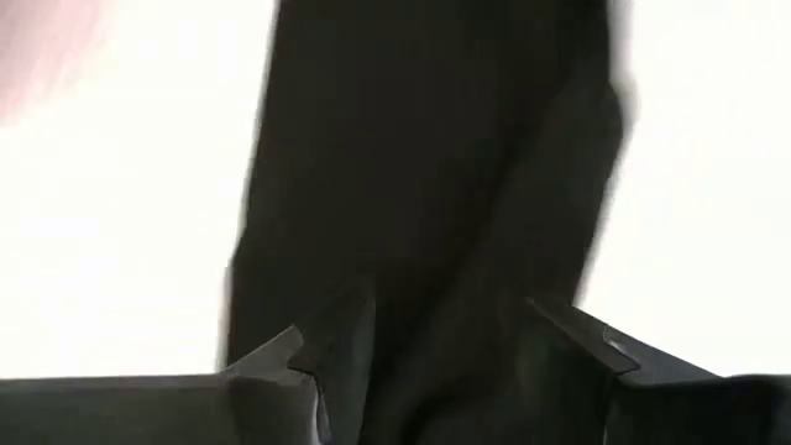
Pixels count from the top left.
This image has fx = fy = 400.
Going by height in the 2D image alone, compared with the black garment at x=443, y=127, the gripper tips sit lower.
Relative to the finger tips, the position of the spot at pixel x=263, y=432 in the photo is lower.
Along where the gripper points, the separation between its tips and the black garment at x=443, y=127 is 12 cm.
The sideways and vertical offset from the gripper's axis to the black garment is 1 cm to the right and 3 cm up.
